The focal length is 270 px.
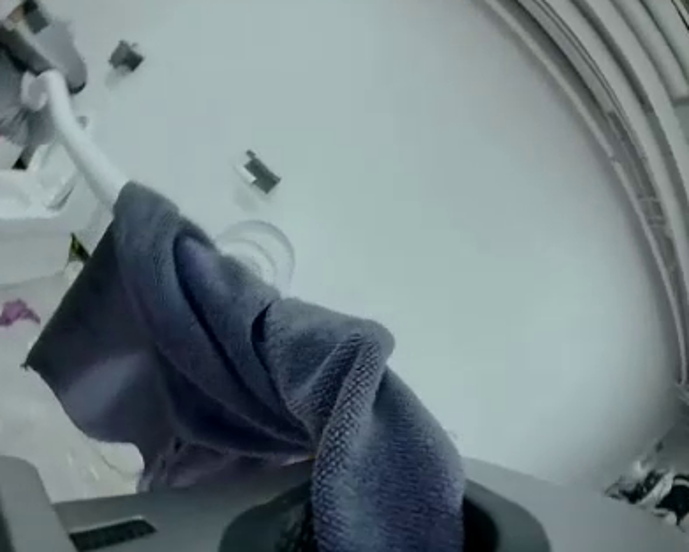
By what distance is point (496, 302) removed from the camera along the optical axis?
1.252 meters

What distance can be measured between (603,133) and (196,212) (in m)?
2.115

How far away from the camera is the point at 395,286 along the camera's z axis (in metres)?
1.257

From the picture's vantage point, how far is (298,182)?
1203 mm

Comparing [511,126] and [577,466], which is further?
[577,466]

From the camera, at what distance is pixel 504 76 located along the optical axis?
41.82 inches

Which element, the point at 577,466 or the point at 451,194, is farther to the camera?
the point at 577,466

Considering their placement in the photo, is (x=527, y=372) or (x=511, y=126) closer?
(x=511, y=126)

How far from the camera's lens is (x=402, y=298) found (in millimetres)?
1266

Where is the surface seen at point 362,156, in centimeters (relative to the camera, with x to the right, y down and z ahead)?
(6.6, -53.8, 117.1)

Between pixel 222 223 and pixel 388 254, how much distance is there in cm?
78.4

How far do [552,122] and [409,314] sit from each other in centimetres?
129.4

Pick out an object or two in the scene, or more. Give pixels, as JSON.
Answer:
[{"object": "cloth", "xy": [358, 461]}, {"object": "white handle", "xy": [78, 152]}]

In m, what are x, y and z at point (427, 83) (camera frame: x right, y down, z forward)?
(0.347, -0.914, 1.101)

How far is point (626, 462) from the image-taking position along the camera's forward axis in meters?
1.484

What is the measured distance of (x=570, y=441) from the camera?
4.662 ft

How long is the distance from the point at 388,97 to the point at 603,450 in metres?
3.300

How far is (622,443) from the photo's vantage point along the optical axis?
1430mm
